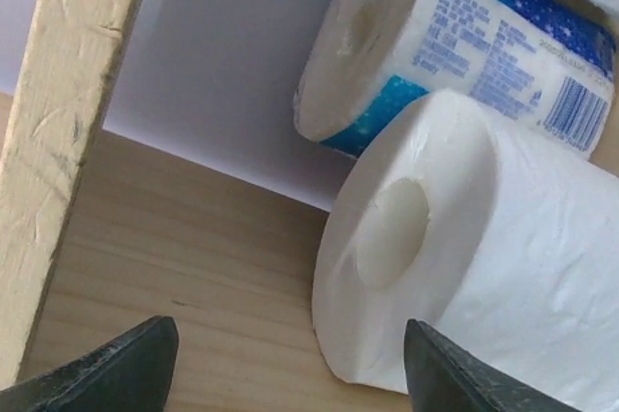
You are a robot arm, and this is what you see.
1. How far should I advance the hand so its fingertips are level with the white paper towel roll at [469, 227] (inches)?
The white paper towel roll at [469, 227]: 0.8 in.
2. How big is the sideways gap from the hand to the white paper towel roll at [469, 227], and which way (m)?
0.043 m right or so.
